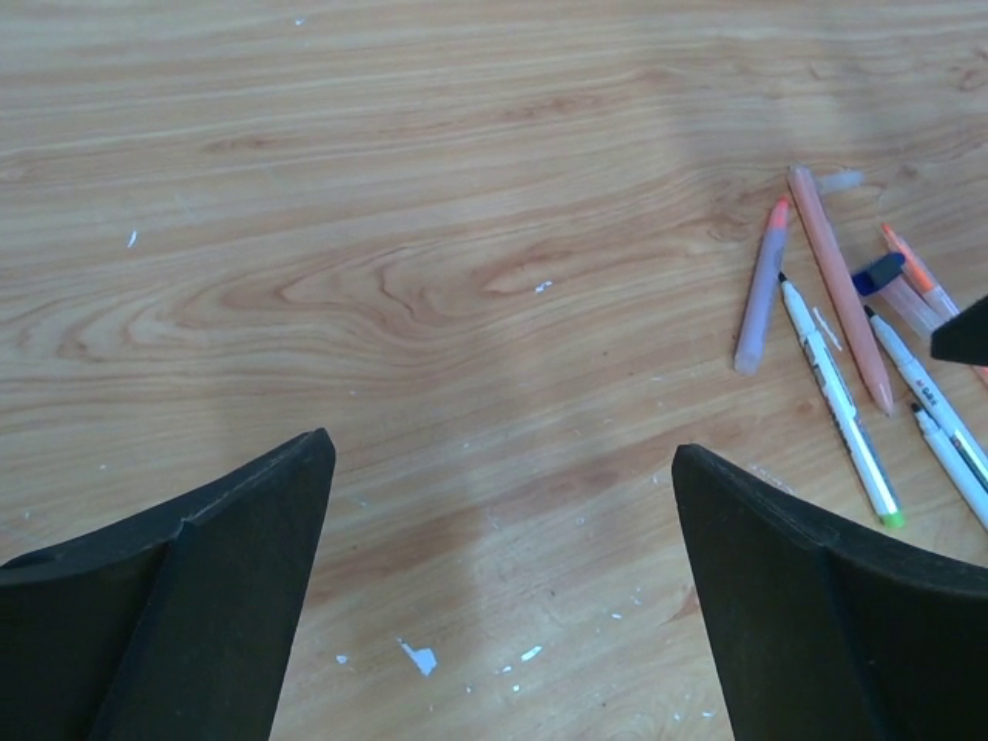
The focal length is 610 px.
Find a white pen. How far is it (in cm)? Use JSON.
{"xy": [869, 470], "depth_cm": 28.6}
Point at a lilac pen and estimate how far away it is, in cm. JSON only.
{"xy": [749, 354], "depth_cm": 28.5}
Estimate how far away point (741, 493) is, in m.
0.106
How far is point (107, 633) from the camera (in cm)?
6.8
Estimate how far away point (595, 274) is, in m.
0.280
